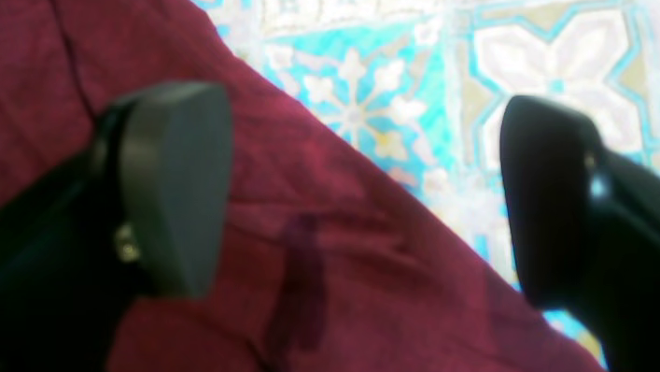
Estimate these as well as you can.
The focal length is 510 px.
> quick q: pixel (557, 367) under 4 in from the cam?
no
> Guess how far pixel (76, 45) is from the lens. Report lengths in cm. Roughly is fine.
26
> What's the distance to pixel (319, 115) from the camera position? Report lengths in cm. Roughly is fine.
24
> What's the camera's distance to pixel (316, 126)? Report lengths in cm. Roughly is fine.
24
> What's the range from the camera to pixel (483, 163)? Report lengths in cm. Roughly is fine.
22
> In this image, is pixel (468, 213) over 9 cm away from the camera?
yes
